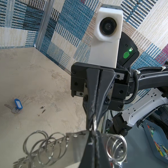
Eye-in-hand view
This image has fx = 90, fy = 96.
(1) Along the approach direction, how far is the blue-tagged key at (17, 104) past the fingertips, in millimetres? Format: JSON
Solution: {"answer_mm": 234}
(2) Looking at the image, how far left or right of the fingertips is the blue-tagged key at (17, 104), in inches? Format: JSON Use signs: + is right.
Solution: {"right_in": -11.5}
